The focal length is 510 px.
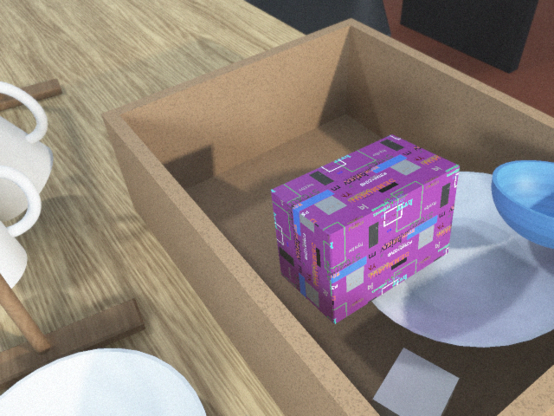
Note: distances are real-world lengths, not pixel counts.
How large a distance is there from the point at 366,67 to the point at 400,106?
0.201 feet

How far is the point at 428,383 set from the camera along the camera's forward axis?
0.337 m

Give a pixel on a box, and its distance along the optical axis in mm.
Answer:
(363, 224), 312 mm

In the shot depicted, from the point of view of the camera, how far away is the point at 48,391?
1.237 ft

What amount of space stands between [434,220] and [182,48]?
57.7 cm

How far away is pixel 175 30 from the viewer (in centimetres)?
84.9

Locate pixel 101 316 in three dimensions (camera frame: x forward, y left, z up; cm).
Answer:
(43.3, 15.0, -9.3)

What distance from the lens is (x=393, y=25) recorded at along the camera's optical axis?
225.8 cm

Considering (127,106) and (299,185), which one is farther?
(127,106)

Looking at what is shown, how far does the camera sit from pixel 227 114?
0.532 m

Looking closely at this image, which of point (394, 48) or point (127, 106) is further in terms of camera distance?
point (394, 48)

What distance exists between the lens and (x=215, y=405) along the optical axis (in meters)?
0.385

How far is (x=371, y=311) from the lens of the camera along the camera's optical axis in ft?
1.421

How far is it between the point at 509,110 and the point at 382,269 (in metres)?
0.203

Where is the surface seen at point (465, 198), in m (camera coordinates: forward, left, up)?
(0.438, -0.163, 0.008)

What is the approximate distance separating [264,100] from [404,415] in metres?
0.352

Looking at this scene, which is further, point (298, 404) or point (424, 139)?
point (424, 139)

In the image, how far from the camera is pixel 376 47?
0.542 metres
